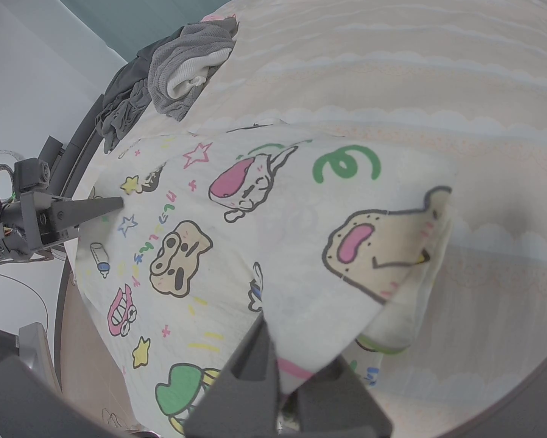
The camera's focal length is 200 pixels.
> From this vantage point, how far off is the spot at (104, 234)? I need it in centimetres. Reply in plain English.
The range from the camera to the spot at (104, 234) is 19.6 centimetres.
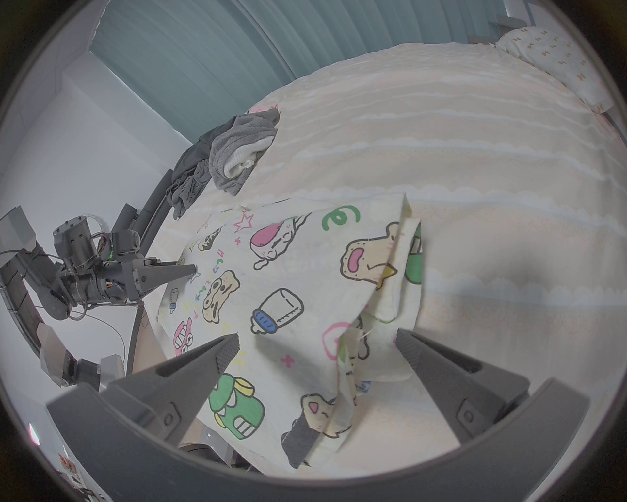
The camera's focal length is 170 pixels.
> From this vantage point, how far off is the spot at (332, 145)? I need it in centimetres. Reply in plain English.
The range from the camera to the spot at (332, 145) is 21.2 centimetres.
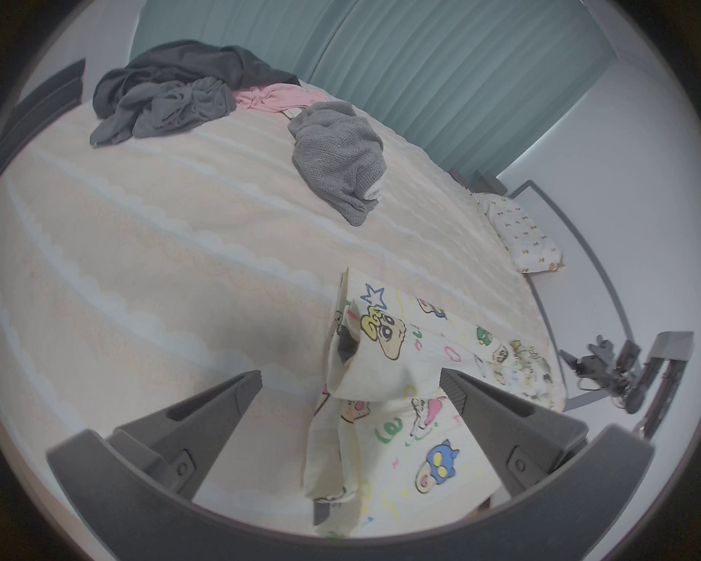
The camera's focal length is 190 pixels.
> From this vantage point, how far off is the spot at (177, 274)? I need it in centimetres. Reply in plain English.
The range from the camera to the spot at (177, 274) is 10.1 centimetres.
